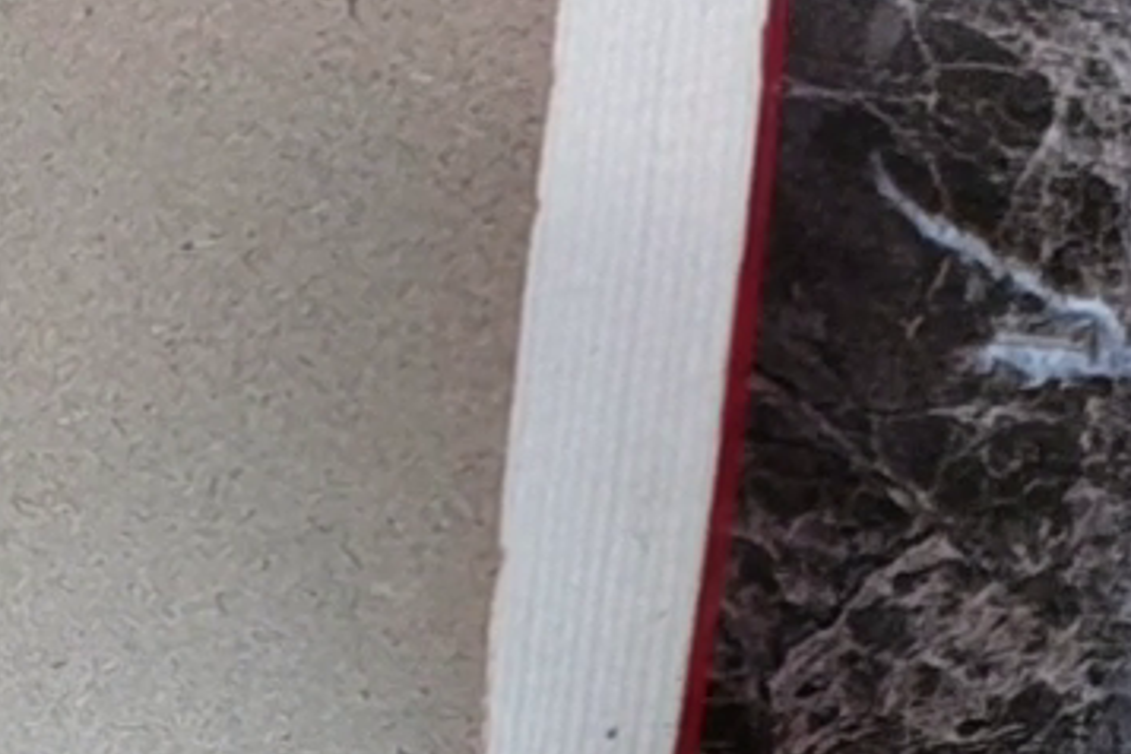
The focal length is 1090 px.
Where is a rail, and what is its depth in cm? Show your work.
Pixel: (632, 302)
Edges: (512, 414), (736, 440)
Size in pixels = sqrt((736 - 512)^2 + (440 - 414)^2) = 226 px
Real size: about 2.0 cm
Distance from the camera = focal length * real size / size in pixels = 1090 * 2.0 / 226 = 9.6 cm
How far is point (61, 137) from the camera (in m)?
0.11
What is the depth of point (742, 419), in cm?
9.3
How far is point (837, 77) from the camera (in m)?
0.09
